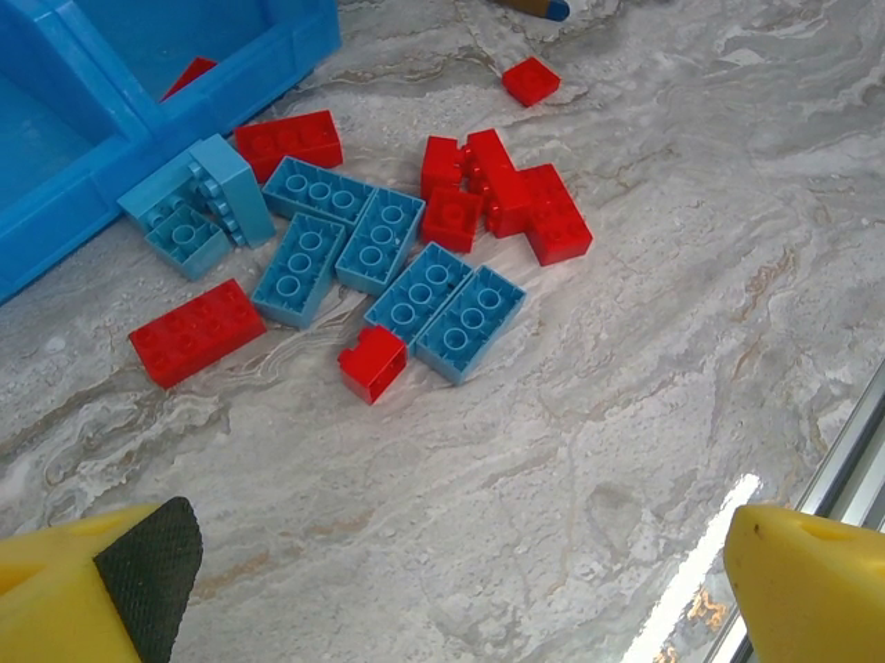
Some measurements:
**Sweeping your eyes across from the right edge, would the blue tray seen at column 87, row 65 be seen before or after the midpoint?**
after

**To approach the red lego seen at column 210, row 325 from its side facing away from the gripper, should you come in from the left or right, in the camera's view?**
left

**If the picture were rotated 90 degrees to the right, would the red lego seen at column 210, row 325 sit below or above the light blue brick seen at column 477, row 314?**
above

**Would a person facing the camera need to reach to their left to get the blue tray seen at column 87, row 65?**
no

